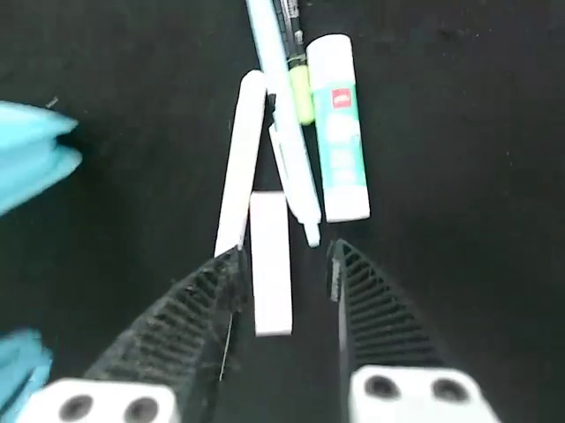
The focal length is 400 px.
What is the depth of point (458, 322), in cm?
19.3
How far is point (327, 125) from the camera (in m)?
0.183
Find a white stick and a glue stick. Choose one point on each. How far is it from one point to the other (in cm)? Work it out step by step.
White stick: at (241, 162), depth ≈ 19.1 cm
Glue stick: at (341, 123), depth ≈ 18.1 cm
Offset in the image plane ≈ 4.9 cm
Depth offset = 19.1 - 18.1 = 1.0 cm
Straight-line distance = sqrt(offset in the image plane^2 + depth offset^2) = sqrt(4.9^2 + 1.0^2) = 5.0 cm
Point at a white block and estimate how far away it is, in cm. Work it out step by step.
Location: (271, 281)
Edges: (268, 192), (273, 335)
Apparent span = sqrt((273 - 268)^2 + (335 - 192)^2) = 143 px
Actual span ≈ 6.6 cm
Depth = focal length * actual span / apparent span = 400 * 6.6 / 143 = 18.5 cm
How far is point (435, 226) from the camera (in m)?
0.195
